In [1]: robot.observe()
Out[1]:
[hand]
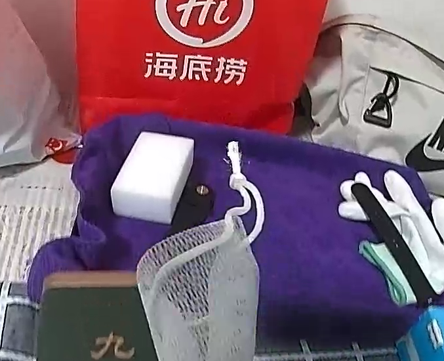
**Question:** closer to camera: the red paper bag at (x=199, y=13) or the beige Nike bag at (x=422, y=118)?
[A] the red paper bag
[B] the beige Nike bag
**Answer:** [A] the red paper bag

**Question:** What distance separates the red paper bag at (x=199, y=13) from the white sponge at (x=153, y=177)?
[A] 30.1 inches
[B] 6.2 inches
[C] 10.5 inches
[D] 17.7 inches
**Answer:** [B] 6.2 inches

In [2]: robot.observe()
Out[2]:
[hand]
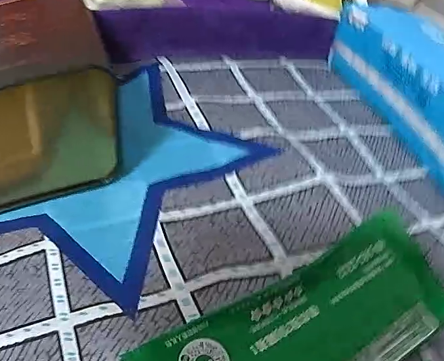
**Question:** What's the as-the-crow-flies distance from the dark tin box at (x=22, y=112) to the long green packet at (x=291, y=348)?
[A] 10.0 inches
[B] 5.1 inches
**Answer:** [B] 5.1 inches

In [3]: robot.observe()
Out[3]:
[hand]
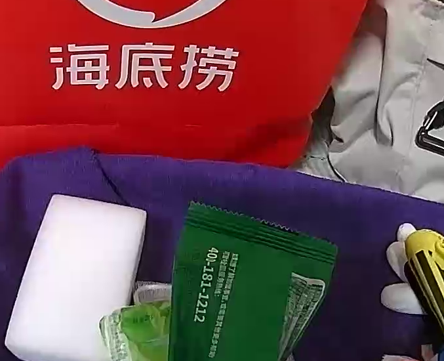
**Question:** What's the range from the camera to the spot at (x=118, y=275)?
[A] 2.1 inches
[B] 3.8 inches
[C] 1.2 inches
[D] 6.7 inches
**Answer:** [D] 6.7 inches

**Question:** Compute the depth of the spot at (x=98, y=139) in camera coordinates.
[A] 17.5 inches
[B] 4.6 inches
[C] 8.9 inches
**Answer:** [C] 8.9 inches

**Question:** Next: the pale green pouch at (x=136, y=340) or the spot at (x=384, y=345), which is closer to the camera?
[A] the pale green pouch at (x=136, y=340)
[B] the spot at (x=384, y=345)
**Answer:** [A] the pale green pouch at (x=136, y=340)

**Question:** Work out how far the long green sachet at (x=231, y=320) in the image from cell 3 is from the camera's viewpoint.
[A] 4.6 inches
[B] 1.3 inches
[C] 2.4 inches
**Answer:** [A] 4.6 inches

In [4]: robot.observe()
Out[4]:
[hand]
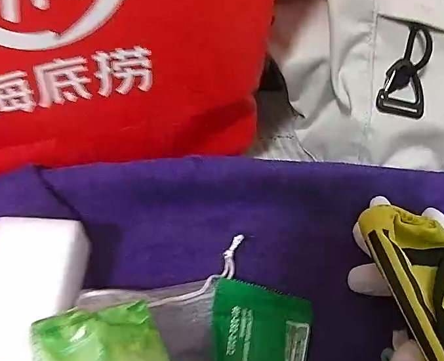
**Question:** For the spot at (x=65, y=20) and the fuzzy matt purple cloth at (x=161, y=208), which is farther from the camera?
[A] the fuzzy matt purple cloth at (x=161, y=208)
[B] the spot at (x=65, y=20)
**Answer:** [A] the fuzzy matt purple cloth at (x=161, y=208)

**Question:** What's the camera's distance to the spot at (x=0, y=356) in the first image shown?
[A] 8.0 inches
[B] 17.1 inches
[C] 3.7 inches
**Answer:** [A] 8.0 inches

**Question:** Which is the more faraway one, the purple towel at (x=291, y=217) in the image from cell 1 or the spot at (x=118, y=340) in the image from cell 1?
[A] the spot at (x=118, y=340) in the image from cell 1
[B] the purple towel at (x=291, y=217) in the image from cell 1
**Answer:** [B] the purple towel at (x=291, y=217) in the image from cell 1

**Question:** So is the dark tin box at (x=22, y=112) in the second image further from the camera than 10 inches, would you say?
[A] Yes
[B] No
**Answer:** [B] No

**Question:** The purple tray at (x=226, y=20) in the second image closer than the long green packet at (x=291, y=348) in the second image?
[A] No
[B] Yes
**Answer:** [A] No

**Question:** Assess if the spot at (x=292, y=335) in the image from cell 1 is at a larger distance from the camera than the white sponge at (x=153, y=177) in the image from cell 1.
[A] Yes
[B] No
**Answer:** [B] No

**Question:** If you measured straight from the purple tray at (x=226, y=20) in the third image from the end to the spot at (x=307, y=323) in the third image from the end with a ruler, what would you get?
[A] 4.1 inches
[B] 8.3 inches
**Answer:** [B] 8.3 inches

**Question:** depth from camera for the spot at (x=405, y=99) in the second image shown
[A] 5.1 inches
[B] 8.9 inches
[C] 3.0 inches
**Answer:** [B] 8.9 inches

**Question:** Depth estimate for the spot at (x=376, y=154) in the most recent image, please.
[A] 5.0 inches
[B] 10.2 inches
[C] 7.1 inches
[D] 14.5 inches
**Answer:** [B] 10.2 inches

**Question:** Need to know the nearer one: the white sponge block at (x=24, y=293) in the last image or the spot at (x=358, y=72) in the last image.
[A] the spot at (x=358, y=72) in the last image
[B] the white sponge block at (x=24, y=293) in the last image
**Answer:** [B] the white sponge block at (x=24, y=293) in the last image

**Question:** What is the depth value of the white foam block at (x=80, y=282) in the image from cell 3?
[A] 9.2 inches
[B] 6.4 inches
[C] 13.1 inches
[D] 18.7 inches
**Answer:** [B] 6.4 inches

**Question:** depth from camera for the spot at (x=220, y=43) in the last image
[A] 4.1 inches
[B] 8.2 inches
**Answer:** [B] 8.2 inches

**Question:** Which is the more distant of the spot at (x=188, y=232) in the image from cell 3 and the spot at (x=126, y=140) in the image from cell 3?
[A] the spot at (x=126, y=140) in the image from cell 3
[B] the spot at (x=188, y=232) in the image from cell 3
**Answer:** [A] the spot at (x=126, y=140) in the image from cell 3

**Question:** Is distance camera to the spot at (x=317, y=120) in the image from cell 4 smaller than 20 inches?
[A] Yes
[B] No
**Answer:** [A] Yes

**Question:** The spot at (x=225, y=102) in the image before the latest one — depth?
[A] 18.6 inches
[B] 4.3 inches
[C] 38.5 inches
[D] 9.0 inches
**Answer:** [D] 9.0 inches

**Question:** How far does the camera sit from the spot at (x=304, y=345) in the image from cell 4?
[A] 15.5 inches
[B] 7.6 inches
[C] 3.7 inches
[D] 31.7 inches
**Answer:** [B] 7.6 inches

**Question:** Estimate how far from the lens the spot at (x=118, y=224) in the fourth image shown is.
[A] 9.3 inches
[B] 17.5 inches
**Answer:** [A] 9.3 inches

